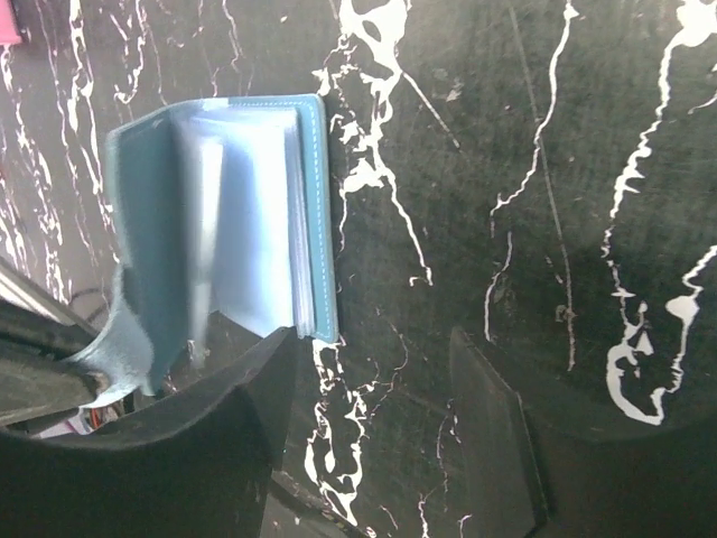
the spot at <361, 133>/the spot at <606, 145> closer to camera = spot at <606, 145>
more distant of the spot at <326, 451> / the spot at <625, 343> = spot at <326, 451>
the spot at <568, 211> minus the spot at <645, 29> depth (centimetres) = 2.4
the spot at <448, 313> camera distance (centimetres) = 17.5
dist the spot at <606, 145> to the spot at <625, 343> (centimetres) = 5.7
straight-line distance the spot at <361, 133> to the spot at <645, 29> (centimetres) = 9.4
